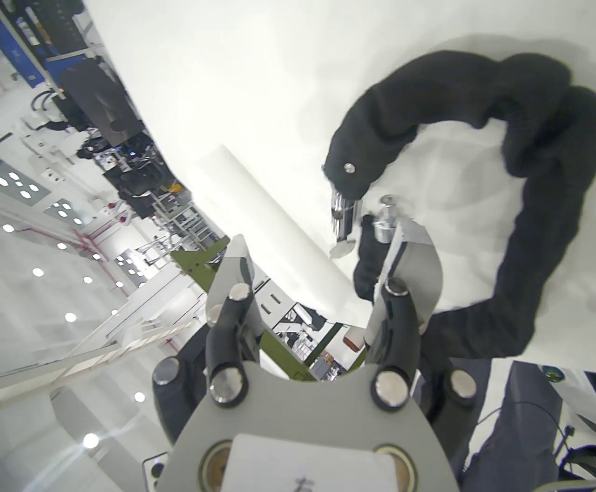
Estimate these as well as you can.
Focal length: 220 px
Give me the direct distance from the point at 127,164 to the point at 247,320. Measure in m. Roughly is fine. 5.02 m
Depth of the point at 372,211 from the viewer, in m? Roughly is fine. 0.16 m
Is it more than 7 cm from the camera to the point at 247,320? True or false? true
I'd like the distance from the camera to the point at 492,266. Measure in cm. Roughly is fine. 12 cm
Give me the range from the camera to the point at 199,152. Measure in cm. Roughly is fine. 33 cm
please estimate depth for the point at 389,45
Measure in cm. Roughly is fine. 8 cm
